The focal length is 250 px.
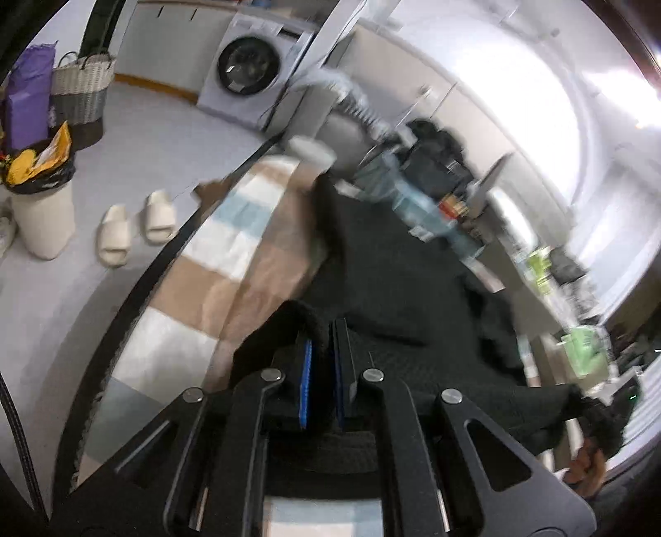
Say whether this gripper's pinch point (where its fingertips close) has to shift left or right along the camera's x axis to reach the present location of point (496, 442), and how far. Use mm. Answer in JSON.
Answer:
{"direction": "right", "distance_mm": 50}

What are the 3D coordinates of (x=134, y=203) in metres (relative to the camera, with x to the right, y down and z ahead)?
(-0.835, -0.248, 0.880)

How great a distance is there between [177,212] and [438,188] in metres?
1.31

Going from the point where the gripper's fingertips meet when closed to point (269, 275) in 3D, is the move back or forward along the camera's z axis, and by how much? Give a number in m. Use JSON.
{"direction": "forward", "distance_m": 0.164}

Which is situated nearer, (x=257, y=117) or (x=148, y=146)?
(x=148, y=146)

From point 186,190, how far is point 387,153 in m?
1.31

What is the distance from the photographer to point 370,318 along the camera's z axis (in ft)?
0.98

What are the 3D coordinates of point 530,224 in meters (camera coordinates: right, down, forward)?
(3.155, -0.522, 2.876)

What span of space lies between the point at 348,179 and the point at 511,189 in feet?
8.18

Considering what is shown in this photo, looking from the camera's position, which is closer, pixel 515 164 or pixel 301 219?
pixel 301 219

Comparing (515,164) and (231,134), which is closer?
(231,134)

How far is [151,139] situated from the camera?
48.42 inches

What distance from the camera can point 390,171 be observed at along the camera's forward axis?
4.449ft

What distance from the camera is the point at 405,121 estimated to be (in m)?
2.32

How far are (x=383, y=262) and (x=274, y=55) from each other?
1984 mm

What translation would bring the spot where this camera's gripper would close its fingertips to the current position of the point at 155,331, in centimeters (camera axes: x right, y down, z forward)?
(-14.7, 2.9, 5.1)

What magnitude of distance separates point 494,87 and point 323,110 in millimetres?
2245

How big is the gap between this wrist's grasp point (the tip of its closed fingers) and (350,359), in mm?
43

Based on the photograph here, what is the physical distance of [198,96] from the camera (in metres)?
1.85

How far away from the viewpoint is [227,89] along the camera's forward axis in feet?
5.50

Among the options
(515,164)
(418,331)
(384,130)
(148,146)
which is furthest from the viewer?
(515,164)

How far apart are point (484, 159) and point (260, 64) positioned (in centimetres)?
277.2

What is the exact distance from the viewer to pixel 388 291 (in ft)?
1.18

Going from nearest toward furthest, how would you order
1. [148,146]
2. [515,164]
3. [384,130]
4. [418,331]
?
[418,331] → [148,146] → [384,130] → [515,164]

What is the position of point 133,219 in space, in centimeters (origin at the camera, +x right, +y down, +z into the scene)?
(-77.3, -16.1, 81.9)

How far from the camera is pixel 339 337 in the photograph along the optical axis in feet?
0.34

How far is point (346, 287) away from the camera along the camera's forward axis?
31.3 cm
